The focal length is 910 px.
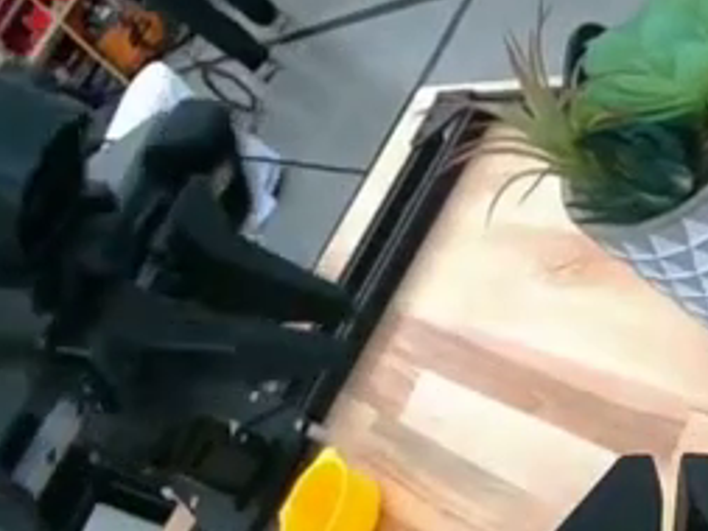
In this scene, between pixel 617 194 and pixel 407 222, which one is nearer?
pixel 617 194

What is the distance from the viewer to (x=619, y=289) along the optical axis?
56.7 cm

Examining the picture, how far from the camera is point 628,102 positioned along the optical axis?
0.366 meters

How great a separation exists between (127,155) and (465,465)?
0.316m

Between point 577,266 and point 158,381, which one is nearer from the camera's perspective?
point 158,381

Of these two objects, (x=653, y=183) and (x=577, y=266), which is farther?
(x=577, y=266)

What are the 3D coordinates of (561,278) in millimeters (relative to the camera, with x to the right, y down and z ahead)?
(144, 8, 623)

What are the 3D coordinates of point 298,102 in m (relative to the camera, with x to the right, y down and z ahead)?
(-0.231, -0.772, 4.602)

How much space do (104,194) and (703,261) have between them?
0.241 meters

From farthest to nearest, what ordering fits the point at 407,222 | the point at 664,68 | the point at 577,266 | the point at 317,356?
the point at 407,222 → the point at 577,266 → the point at 664,68 → the point at 317,356

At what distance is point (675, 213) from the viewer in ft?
1.194

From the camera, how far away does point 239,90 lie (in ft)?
17.519

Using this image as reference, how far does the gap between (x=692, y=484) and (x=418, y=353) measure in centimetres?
63.7

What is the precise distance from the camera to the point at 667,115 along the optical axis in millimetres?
354

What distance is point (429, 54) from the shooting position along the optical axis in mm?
3687

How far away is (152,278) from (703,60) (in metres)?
0.232

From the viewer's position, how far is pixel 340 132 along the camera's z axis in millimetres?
3949

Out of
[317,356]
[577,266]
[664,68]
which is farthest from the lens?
[577,266]

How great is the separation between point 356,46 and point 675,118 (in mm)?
4161

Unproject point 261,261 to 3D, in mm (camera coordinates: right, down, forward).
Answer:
(-33, -1, 368)

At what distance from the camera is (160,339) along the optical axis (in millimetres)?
335

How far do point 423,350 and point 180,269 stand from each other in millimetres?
377

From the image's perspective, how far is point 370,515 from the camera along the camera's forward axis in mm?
638
